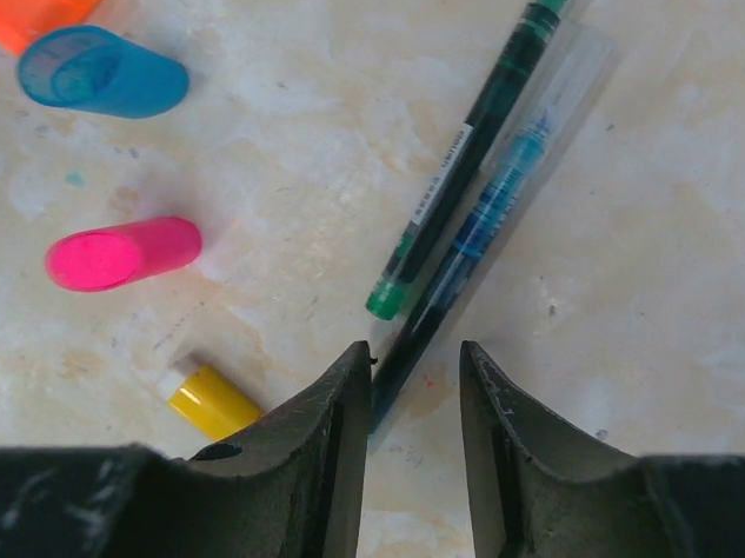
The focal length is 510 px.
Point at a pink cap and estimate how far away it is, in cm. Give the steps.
Location: (101, 258)
Opposite edges: (118, 225), (129, 281)
Apparent size = sqrt((129 - 118)^2 + (281 - 225)^2) = 57 px
True size ≈ 1.4 cm
Depth = focal length * true size / apparent size = 510 * 1.4 / 57 = 12.5 cm
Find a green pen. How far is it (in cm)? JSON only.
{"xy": [434, 204], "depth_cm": 13.9}
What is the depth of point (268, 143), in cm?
14.7
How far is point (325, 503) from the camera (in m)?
0.075
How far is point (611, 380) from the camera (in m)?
0.155
